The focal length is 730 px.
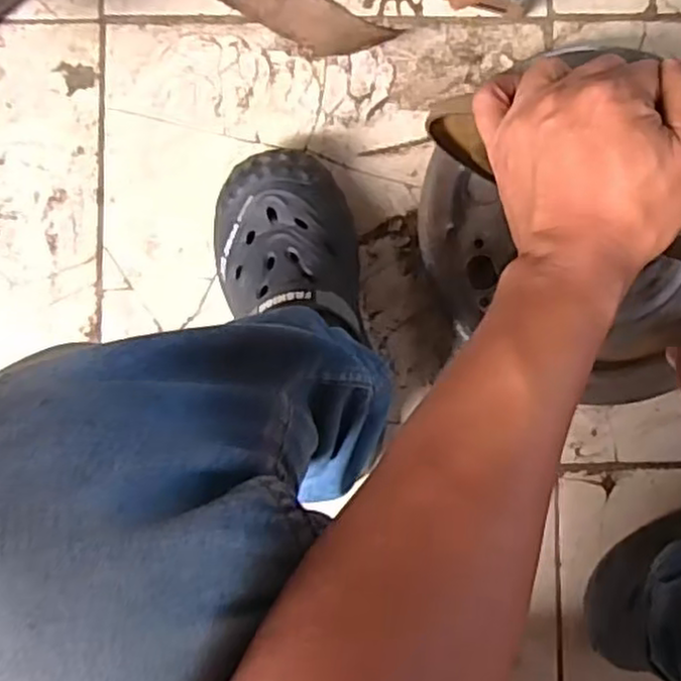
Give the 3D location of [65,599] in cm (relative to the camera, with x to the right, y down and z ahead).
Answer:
(-6.7, 6.4, 20.5)

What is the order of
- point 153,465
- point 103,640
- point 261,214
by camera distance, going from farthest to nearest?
point 261,214, point 153,465, point 103,640

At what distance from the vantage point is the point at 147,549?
0.224 meters

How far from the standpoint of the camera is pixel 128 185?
0.668m

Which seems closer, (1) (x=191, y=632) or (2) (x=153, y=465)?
(1) (x=191, y=632)

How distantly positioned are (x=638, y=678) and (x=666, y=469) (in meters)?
0.181

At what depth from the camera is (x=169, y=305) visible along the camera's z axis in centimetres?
66.9

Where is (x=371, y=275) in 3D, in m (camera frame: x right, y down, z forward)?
(0.032, -0.060, 0.644)

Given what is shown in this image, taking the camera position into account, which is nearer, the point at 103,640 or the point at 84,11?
the point at 103,640

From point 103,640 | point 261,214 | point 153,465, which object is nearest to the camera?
point 103,640

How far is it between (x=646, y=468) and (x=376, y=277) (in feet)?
0.956

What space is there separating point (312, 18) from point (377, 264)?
225 millimetres

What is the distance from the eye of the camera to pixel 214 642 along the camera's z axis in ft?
0.771

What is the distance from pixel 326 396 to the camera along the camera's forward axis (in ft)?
1.604

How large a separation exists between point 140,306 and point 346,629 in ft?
1.627

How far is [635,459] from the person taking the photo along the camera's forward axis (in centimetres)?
61.8

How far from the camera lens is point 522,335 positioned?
10.77 inches

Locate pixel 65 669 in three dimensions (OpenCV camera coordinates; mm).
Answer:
(-65, 79, 202)

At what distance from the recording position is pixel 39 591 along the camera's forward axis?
0.666 feet

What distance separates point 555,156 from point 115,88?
0.483 metres

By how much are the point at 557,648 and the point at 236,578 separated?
485 millimetres

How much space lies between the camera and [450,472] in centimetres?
24.9

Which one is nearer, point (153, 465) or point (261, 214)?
point (153, 465)
